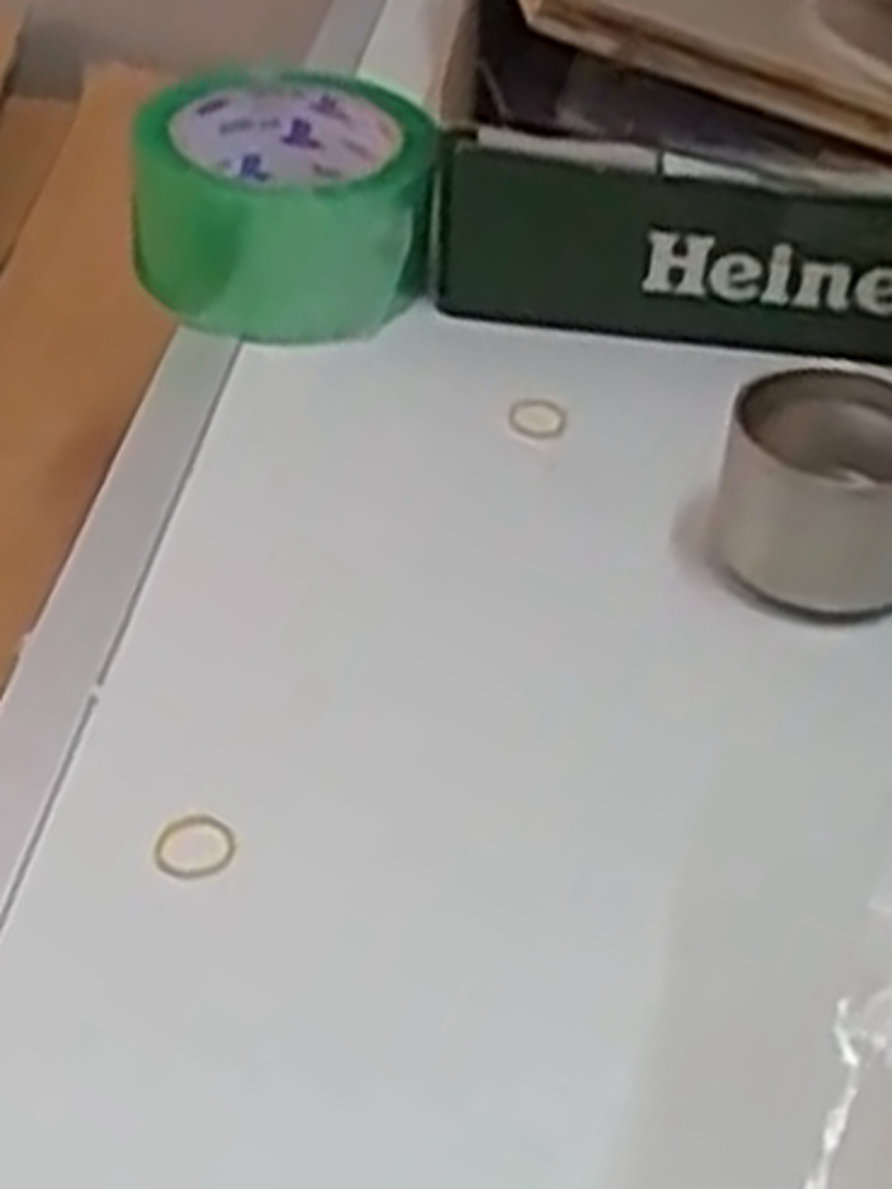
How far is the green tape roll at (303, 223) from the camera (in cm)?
66.8
